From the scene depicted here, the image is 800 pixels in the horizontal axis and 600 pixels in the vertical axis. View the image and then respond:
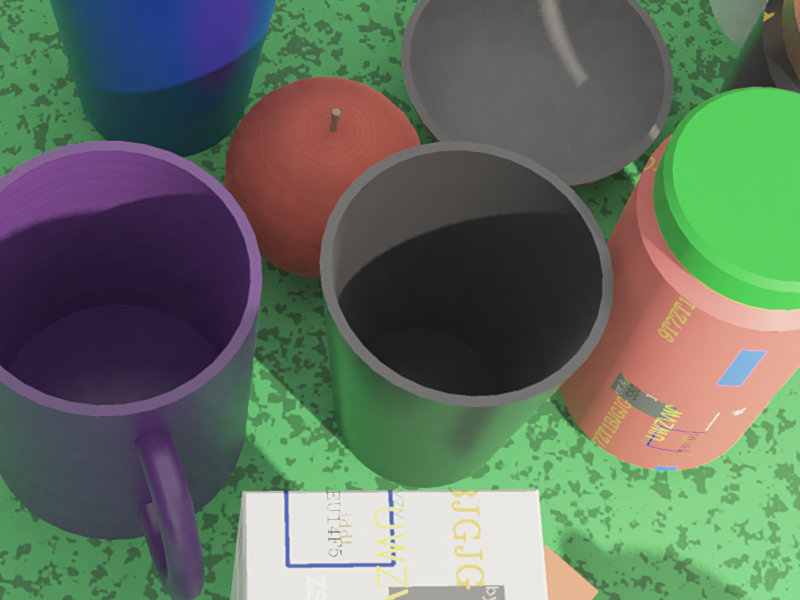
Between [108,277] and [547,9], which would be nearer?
[108,277]

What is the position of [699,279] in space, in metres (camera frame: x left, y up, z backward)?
(-0.078, 0.005, -0.448)

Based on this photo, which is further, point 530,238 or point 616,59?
point 616,59

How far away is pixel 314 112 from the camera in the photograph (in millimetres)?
528

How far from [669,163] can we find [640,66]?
0.523ft

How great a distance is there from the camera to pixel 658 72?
0.592 m

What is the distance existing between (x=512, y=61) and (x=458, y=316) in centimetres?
11.1

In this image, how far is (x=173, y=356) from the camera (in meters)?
0.547

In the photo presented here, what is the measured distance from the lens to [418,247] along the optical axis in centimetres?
52.1

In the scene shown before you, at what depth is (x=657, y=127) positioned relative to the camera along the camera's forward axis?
0.579 meters

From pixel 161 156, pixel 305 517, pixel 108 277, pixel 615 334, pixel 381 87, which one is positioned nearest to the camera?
pixel 305 517

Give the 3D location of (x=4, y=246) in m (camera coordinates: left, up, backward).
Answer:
(0.111, 0.015, -0.480)

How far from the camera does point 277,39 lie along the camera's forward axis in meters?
0.609

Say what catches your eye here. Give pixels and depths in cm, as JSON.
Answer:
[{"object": "bowl", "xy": [541, 79], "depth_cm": 61.0}, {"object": "mug", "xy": [120, 327], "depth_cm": 54.9}]

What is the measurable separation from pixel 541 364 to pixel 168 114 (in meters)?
0.145

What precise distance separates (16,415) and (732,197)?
195 millimetres

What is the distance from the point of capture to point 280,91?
1.772 ft

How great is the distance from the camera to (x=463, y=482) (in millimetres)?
545
